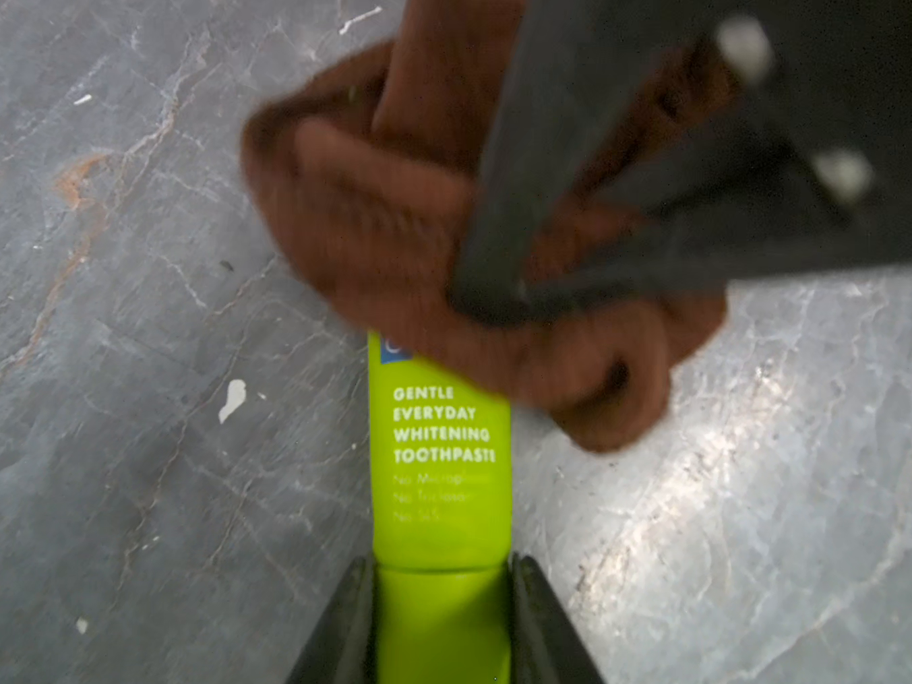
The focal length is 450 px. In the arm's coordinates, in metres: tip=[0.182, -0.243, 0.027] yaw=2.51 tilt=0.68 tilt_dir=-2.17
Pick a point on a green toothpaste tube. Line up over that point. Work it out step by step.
Green toothpaste tube: at (440, 465)
Spot straight below the gripper: (441, 576)
Gap right in the picture: about 0.000 m
Gap up in the picture: about 0.022 m
Picture right, in the arm's axes = (cos(yaw), sin(yaw)) = (cos(2.51), sin(2.51)) = (-0.807, 0.590)
Picture up, in the arm's axes = (-sin(yaw), cos(yaw)) = (-0.590, -0.807)
Move = gap right * picture right + gap up * picture up = 0.000 * (-0.807, 0.590) + 0.022 * (-0.590, -0.807) = (-0.013, -0.018) m
New position = tip + move = (0.182, -0.243) + (-0.013, -0.018) = (0.169, -0.261) m
Distance to move = sqrt((-0.013)^2 + (-0.018)^2) = 0.022 m
Lined up already (within 0.02 m)? 0.022 >= 0.02, so no
